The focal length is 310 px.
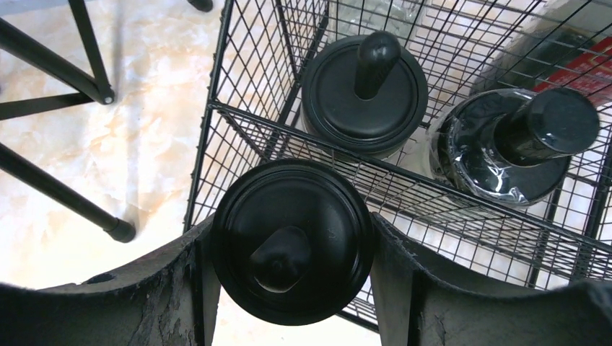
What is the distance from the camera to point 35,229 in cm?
31.1

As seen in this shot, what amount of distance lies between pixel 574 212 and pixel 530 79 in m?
0.162

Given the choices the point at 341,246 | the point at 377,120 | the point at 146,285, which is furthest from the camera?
the point at 377,120

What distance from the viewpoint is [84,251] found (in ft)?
0.991

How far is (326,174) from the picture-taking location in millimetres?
121

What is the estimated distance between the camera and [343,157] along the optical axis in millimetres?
156

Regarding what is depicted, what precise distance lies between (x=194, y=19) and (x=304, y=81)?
0.253m

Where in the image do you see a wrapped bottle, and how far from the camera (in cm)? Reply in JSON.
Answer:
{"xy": [519, 140], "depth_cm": 11.8}

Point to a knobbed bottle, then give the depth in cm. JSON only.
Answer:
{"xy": [364, 90], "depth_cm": 13.8}

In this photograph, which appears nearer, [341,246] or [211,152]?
[341,246]

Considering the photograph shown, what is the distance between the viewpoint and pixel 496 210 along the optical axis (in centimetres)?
13.2

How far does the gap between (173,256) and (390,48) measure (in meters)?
0.100

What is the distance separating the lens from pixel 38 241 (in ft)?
1.011

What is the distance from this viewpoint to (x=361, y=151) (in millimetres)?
151

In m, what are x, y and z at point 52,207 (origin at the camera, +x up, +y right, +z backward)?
(-0.034, -0.258, -0.314)

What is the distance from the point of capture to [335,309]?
11.5 cm

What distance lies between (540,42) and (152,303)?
200 mm

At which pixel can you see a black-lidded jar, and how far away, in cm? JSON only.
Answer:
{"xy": [317, 209], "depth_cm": 11.7}

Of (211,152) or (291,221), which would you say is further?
(211,152)

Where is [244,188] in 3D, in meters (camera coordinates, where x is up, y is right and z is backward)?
(-0.005, -0.023, -0.118)
